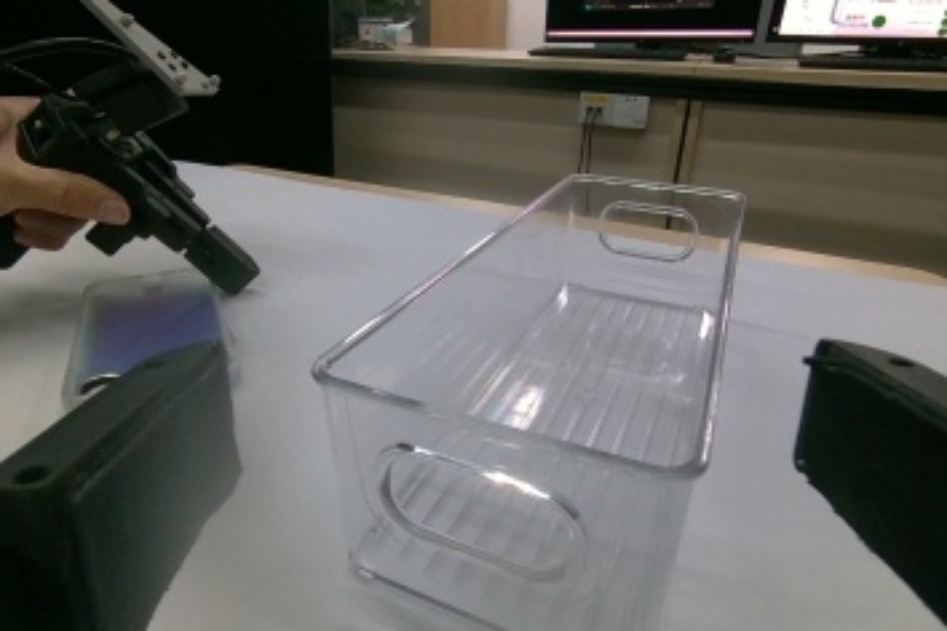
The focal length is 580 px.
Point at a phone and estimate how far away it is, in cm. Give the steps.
Pixel: (148, 327)
Edge pixels: (73, 349), (214, 289)
Span in the image = sqrt((214 - 73)**2 + (349 - 289)**2) = 153 px
Actual span ~ 8.4 cm
Distance from the camera = focal length * actual span / span in the image = 580 * 8.4 / 153 = 31.8 cm
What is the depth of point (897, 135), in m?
1.246
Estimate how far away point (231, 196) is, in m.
0.560
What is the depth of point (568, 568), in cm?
14.3
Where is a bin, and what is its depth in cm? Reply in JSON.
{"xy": [539, 402], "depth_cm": 27.1}
